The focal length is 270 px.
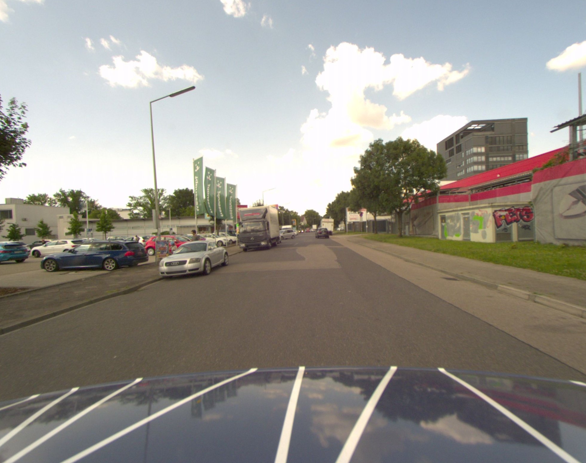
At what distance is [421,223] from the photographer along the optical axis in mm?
29642

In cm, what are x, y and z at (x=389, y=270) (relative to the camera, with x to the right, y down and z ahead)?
(400, 161, 1103)

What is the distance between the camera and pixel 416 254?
52.8 ft

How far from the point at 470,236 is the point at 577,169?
912 centimetres

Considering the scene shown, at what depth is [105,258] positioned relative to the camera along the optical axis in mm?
12724

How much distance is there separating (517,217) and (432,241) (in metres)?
6.64

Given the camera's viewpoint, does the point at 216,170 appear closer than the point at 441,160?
Yes

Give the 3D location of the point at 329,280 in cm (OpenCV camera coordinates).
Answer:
(124, 162, 900)

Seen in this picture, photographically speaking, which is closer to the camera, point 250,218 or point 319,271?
point 319,271

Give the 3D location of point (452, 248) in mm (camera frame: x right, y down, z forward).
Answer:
(9396, 1024, 15625)

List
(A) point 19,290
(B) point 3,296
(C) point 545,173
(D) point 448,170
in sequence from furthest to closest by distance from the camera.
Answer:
(D) point 448,170, (C) point 545,173, (A) point 19,290, (B) point 3,296

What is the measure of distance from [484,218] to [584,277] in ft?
42.3

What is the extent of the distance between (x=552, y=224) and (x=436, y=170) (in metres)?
12.4

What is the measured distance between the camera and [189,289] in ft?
28.3

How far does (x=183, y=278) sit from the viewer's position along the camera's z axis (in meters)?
9.89

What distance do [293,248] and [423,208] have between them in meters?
16.0

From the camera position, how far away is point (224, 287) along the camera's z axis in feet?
28.1

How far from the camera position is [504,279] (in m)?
8.20

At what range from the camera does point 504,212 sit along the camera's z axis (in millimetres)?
17714

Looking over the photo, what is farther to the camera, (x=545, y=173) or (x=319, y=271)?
(x=545, y=173)

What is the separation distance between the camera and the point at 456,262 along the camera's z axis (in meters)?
12.0

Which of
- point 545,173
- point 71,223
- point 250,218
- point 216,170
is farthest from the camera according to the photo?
point 71,223

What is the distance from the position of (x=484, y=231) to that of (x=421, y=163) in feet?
27.4
